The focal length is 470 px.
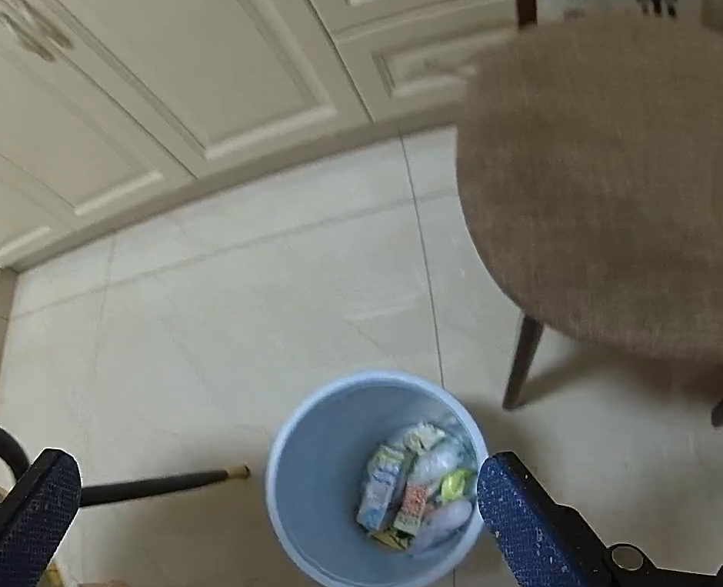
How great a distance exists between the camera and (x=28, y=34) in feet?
1.854

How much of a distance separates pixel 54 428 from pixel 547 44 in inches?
49.56

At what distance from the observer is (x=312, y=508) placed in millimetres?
575

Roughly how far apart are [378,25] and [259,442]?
2.493 feet

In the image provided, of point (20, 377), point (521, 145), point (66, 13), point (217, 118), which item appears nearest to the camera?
point (521, 145)

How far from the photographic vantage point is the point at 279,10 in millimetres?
658

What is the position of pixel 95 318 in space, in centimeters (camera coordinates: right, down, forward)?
(-66.7, 5.7, 106.7)

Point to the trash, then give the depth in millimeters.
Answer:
(415, 491), 651 millimeters

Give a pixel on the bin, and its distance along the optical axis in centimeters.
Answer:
(319, 495), 60.2 centimeters

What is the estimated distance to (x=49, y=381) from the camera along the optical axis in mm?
1033

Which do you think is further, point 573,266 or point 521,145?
point 521,145

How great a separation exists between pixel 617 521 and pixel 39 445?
1.279 meters

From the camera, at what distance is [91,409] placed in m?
0.958

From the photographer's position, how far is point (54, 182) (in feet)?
3.034

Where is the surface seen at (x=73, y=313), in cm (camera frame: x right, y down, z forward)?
(-76.2, 4.6, 110.0)

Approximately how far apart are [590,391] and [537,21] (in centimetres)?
54.2

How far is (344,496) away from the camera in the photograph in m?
0.665

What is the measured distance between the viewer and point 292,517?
0.516m

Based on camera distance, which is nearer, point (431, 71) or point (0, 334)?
point (431, 71)
